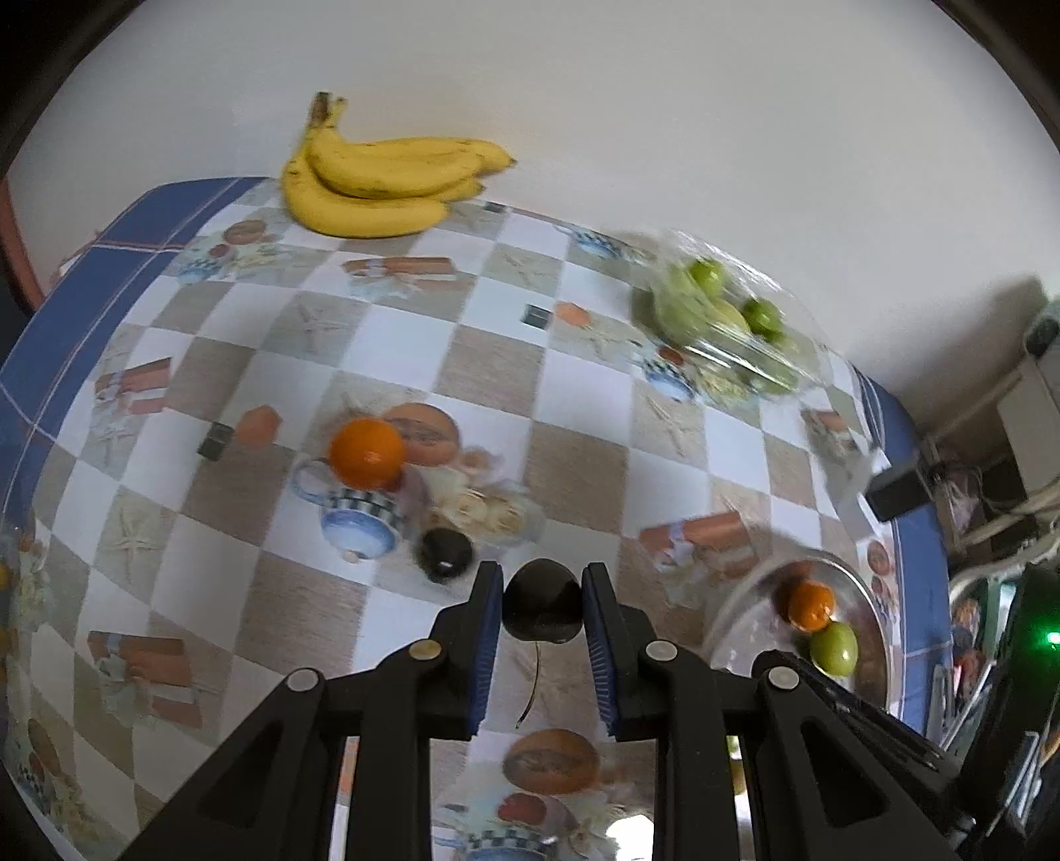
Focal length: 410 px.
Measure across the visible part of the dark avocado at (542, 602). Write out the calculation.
Physical size ≈ 2.6 cm
Edge pixels: (542, 558), (542, 642)
Size in the image = 642 - 558 = 84 px
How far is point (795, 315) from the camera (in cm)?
35.4
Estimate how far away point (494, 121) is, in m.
0.29
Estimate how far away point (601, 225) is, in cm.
37.8
